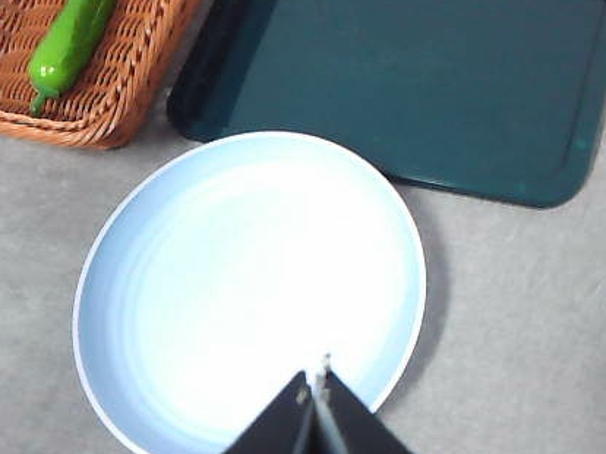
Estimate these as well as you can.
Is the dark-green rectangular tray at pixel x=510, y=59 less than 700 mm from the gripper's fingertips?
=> yes
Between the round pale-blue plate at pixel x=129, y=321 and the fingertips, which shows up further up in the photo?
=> the round pale-blue plate at pixel x=129, y=321
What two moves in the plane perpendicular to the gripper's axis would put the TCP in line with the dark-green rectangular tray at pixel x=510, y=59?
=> right by 117 mm and up by 40 mm
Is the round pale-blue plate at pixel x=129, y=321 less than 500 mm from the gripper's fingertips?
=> yes
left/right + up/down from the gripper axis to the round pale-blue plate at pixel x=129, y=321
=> left by 111 mm and down by 105 mm
